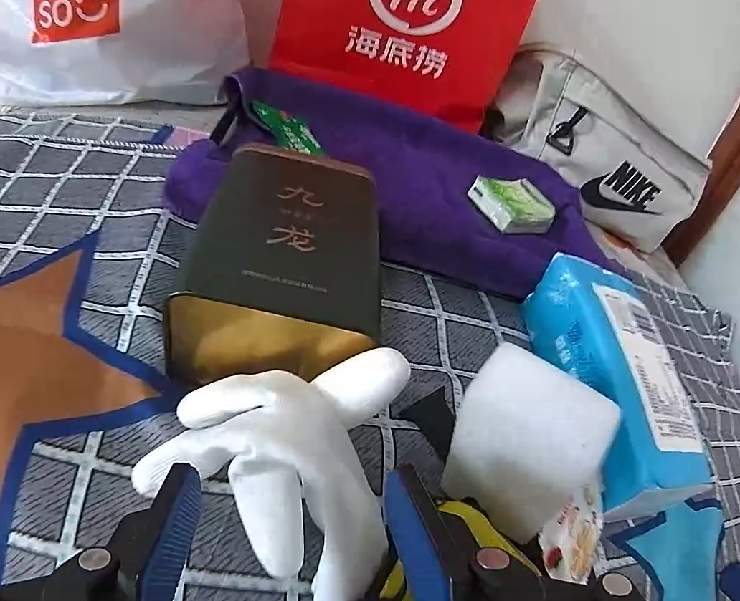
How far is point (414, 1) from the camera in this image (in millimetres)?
339

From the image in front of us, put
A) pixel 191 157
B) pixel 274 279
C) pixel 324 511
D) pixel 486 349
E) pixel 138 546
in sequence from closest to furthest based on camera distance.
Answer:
1. pixel 138 546
2. pixel 324 511
3. pixel 274 279
4. pixel 191 157
5. pixel 486 349

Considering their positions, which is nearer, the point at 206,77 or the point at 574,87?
the point at 206,77

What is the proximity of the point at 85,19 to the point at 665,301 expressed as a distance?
2.119ft

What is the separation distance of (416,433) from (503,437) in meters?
0.080

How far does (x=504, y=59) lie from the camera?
1.263ft

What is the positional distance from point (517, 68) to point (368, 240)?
0.396 metres

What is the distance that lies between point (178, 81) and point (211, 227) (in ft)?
0.806

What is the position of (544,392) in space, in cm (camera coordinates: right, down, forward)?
(5.4, 2.6, 12.6)

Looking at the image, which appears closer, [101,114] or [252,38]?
[101,114]

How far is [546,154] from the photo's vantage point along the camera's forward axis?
0.450m

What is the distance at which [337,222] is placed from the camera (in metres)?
0.190

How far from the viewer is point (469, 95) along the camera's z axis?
1.353ft

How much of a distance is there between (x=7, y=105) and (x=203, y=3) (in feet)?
0.706

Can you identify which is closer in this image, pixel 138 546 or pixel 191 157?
pixel 138 546

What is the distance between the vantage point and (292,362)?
16.3 cm

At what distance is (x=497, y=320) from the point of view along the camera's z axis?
0.937 feet

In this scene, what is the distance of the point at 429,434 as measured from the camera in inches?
8.06

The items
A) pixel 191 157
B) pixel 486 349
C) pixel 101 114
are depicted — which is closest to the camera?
pixel 191 157

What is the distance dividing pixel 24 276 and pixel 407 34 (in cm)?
37.4

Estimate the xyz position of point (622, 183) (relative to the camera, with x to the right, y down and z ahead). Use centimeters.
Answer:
(30.6, -14.9, 45.6)

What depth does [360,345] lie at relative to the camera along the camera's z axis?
15.6 centimetres

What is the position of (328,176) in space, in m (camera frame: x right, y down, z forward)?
(-0.019, -0.063, 0.216)
